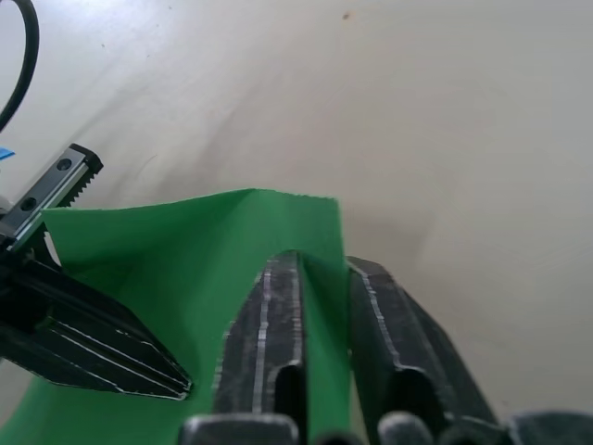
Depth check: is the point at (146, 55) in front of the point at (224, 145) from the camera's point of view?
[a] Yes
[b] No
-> b
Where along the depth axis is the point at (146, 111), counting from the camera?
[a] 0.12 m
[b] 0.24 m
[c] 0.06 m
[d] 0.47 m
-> b
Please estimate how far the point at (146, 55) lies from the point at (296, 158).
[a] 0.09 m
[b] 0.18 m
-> b
